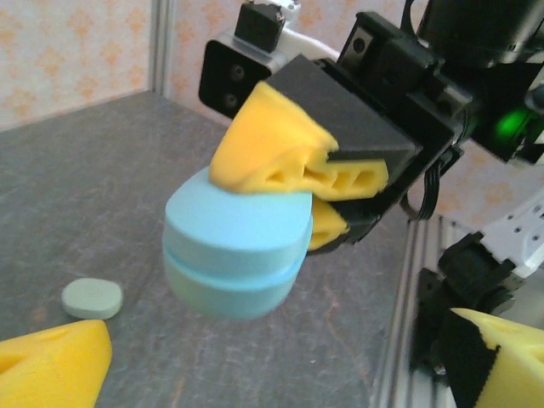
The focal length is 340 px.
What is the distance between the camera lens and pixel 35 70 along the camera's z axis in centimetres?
59.6

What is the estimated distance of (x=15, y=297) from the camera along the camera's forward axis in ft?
1.187

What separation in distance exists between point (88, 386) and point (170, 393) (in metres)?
0.291

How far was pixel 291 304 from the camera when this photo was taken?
0.450 metres

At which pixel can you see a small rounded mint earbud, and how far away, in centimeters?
(92, 297), 35.7 centimeters

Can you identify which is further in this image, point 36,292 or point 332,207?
point 36,292

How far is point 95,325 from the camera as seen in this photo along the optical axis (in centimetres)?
8.5

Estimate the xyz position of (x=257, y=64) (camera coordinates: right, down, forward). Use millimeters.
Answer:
(-5, -72, 170)

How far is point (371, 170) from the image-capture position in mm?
112

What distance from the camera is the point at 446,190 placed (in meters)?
0.709

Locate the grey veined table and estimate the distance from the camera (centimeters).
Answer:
(86, 170), 55.2 centimeters

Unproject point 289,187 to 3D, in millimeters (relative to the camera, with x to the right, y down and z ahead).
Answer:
(7, -5, 102)

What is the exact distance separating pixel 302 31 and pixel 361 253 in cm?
46.3

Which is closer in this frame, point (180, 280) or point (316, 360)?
point (180, 280)

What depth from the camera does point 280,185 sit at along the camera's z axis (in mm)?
100

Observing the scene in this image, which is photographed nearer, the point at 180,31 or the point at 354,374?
the point at 354,374

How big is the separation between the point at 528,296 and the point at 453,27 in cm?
63.0

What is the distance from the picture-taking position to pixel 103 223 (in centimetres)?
47.5

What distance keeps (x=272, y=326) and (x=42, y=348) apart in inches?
14.62
